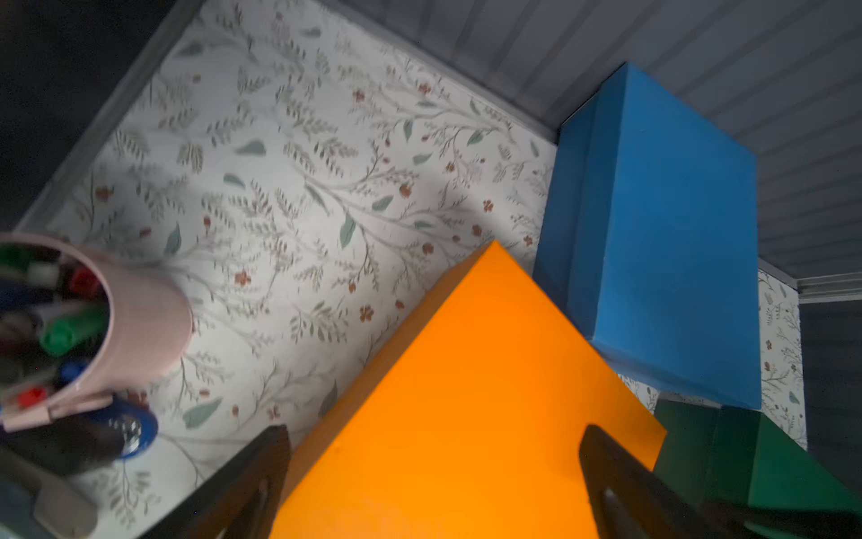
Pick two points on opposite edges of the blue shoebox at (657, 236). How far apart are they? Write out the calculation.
Actual size ~ 28.2 cm
Endpoints: (540, 239), (756, 235)
Apparent size = sqrt((756 - 540)**2 + (239 - 235)**2) = 216 px
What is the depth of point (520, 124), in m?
0.461
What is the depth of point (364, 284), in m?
0.342
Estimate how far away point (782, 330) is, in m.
0.582
